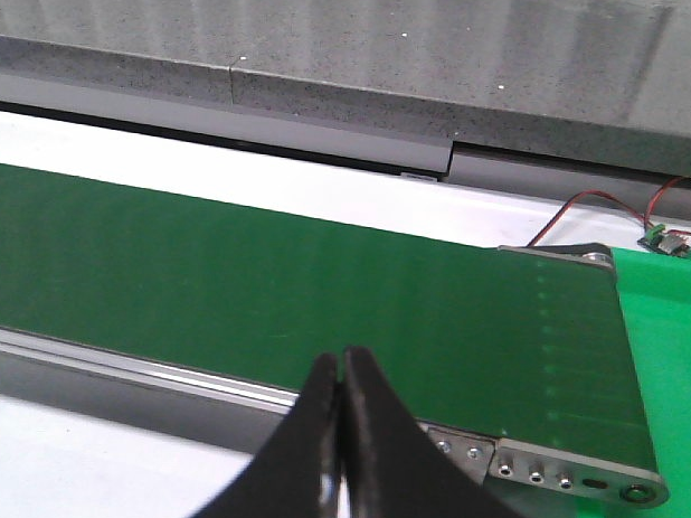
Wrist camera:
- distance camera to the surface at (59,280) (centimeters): 34.1
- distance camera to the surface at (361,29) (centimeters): 64.9
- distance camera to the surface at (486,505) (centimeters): 6.4
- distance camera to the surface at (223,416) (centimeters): 32.1
